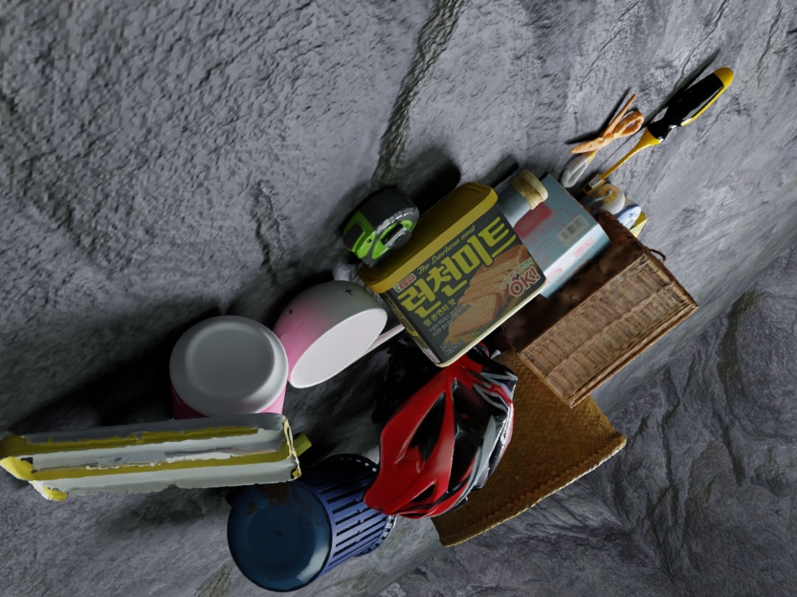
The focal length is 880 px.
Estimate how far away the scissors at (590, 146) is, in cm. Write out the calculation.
Edges: (559, 181), (639, 110)
Actual size parallel to the image plane: about 11.1 cm
Apparent size = sqrt((639 - 559)^2 + (181 - 110)^2) = 107 px
Depth = focal length * actual size / apparent size = 880 * 11.1 / 107 = 91.3 cm
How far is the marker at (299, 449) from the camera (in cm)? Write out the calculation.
Edges: (229, 504), (308, 437)
Actual size parallel to the image plane: about 12.5 cm
Apparent size = sqrt((308 - 229)^2 + (504 - 437)^2) = 104 px
Depth = focal length * actual size / apparent size = 880 * 12.5 / 104 = 105.8 cm
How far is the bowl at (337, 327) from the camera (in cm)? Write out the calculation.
Edges: (288, 380), (387, 312)
Actual size parallel to the image plane: about 10.4 cm
Apparent size = sqrt((387 - 288)^2 + (380 - 312)^2) = 120 px
Depth = focal length * actual size / apparent size = 880 * 10.4 / 120 = 76.3 cm
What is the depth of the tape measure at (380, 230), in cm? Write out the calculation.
Edges: (408, 196), (352, 253)
Actual size parallel to the image plane: about 6.5 cm
Apparent size = sqrt((408 - 352)^2 + (253 - 196)^2) = 80 px
Depth = focal length * actual size / apparent size = 880 * 6.5 / 80 = 71.5 cm
